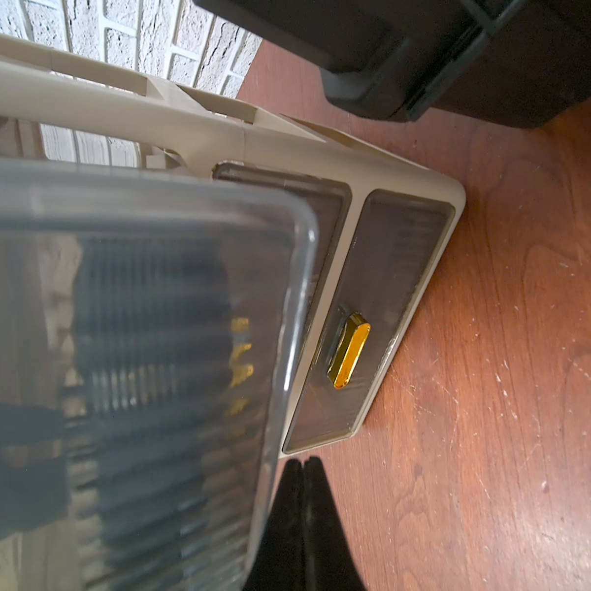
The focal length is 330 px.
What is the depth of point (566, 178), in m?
0.152
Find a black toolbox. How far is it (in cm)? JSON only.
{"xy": [505, 62], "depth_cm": 10.4}
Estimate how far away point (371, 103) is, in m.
0.108
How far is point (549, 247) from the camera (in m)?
0.158
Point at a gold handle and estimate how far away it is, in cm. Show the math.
Pixel: (357, 329)
Edge pixels: (332, 384), (362, 316)
Apparent size = √((362 - 332)² + (384 - 316)²) = 74 px
Actual size ≈ 4.7 cm
Depth = focal length × actual size / apparent size = 330 × 4.7 / 74 = 21.0 cm
